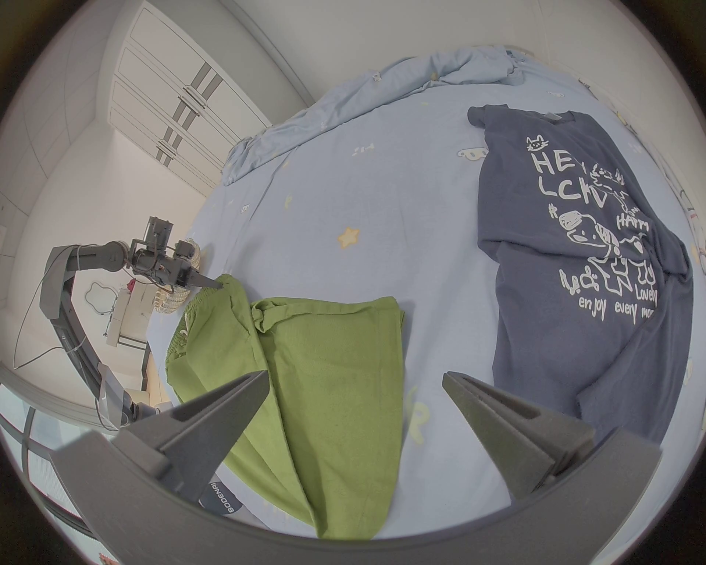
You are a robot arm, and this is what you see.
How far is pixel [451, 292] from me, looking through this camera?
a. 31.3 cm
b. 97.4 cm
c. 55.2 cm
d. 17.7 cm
d
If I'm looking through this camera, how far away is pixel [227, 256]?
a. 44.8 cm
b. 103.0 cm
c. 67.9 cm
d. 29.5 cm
a
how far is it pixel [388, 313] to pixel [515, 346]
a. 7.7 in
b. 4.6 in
b
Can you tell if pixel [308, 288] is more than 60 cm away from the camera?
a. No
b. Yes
a
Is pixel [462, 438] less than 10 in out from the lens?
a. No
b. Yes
b
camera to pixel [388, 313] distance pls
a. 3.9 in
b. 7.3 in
b
